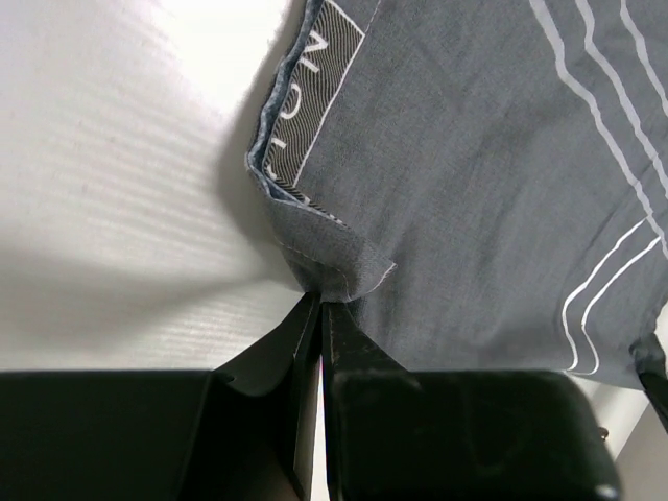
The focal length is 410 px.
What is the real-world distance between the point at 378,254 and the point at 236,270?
0.05m

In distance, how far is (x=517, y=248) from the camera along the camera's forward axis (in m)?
0.24

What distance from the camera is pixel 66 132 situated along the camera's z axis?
10.2cm

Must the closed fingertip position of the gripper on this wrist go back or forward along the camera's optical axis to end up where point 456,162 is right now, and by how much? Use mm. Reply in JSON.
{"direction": "forward", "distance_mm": 31}

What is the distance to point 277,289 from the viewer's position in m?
0.15

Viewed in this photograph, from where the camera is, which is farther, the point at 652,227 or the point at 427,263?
the point at 652,227

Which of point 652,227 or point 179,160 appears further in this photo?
point 652,227

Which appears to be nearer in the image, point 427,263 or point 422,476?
point 422,476

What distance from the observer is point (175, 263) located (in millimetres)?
130

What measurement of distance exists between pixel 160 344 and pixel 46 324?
0.03 m

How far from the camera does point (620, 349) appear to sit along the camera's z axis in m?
0.41

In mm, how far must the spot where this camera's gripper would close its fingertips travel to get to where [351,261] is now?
18

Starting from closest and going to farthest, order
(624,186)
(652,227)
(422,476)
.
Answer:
(422,476) < (624,186) < (652,227)

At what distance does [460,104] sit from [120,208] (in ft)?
0.44

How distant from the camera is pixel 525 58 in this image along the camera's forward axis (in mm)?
180

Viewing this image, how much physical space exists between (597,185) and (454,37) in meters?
0.18

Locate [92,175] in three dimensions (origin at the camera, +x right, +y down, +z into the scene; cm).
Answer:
(-6.6, -2.2, 10.8)

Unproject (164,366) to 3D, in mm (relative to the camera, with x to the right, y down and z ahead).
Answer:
(-60, 38, 141)

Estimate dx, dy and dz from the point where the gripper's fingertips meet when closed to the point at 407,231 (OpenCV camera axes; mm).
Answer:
(36, -27, 28)

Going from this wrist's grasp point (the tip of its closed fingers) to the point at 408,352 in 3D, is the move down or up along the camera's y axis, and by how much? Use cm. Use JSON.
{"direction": "down", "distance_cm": 3.3}

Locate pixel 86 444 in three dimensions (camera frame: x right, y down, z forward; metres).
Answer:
(-0.019, 0.014, 0.031)

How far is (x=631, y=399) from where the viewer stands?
0.59 meters

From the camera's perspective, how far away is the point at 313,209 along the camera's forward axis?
0.14m

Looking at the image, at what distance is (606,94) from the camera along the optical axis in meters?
0.23

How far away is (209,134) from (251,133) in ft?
0.04

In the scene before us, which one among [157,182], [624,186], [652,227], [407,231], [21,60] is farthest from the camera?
[652,227]
